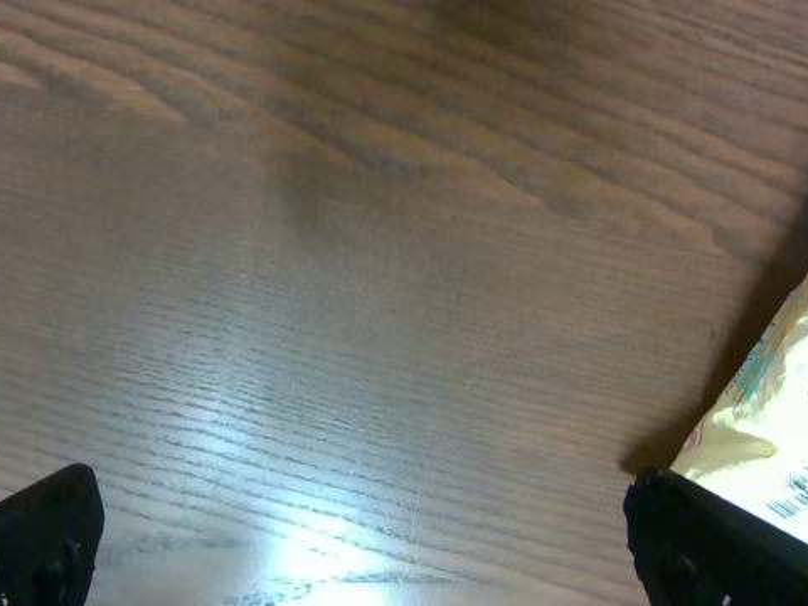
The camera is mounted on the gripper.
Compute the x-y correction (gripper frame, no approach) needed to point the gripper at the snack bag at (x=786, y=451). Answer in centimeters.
The gripper should go 18.8 centimeters right and 9.0 centimeters down.

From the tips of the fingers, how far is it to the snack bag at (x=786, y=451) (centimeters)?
My estimate: 23.8 centimeters.

